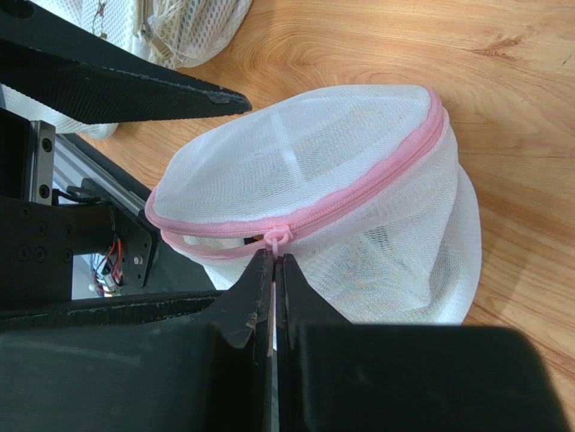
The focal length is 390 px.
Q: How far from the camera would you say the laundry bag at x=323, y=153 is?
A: 15.6 cm.
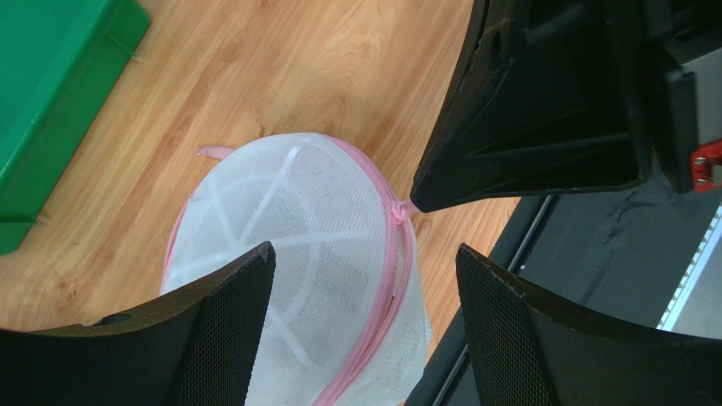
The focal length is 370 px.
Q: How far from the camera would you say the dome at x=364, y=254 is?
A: 17.1 cm.
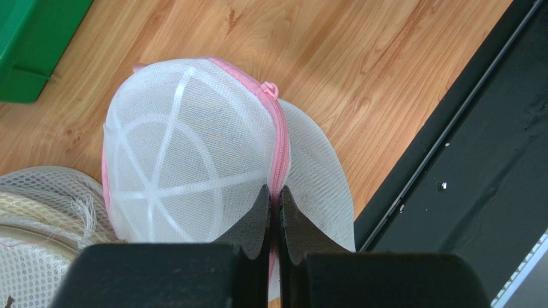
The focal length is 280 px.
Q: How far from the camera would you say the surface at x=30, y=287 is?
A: 17.8 cm.
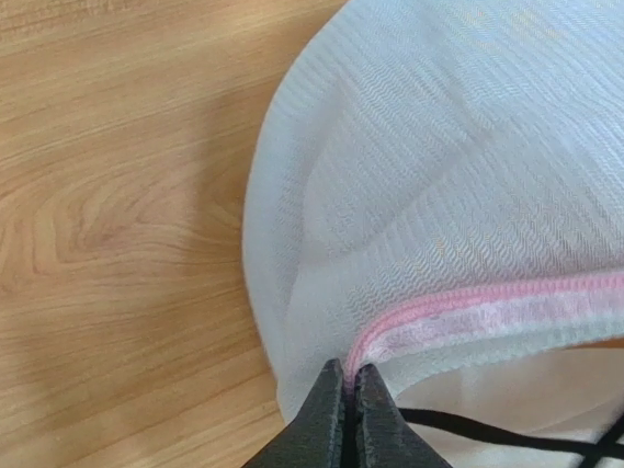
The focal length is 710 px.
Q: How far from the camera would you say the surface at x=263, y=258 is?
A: 19.4 cm.
